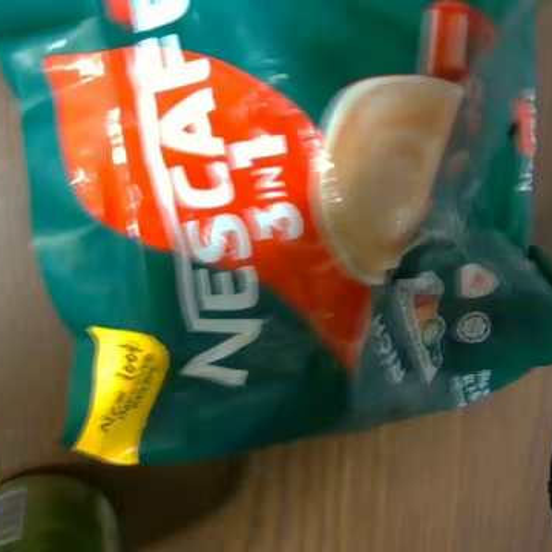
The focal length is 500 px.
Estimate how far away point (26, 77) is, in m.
0.167
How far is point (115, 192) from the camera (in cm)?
17.2
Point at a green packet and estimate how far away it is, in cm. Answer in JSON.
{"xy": [304, 284], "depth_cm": 14.5}
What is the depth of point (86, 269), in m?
0.181
